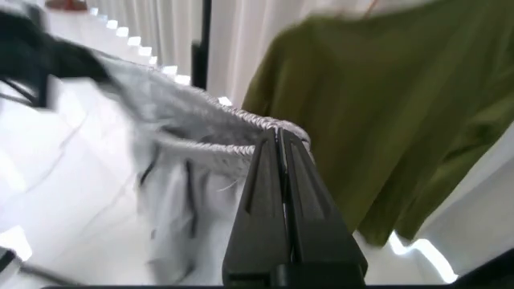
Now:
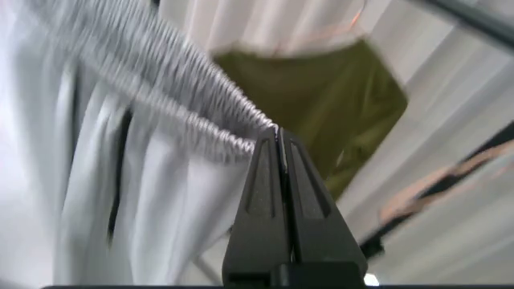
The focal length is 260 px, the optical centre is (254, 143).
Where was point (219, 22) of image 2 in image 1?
[272, 14]
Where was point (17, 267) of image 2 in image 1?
[114, 276]
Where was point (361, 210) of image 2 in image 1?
[468, 204]
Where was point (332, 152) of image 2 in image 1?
[445, 136]
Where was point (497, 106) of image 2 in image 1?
out of view
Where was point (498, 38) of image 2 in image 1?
out of view
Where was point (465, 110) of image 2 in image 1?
out of view
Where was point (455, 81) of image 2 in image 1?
out of view
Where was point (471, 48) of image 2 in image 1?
out of view
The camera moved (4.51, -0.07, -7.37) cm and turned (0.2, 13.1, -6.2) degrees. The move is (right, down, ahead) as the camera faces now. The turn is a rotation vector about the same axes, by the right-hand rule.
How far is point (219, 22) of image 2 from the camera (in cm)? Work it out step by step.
Same point in image 1: (272, 14)
Lens distortion: small
Without the rotation = (272, 14) rotated by (-0.2, -13.1, 6.2) degrees = (226, 14)
Shift in y = 14 - 22 = -8 px, too small to triangulate
Estimated depth ~ 123.5 cm
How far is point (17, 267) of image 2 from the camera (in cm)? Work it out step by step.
Same point in image 1: (114, 276)
Lens distortion: too large to triangulate
Estimated depth ~ 82.4 cm
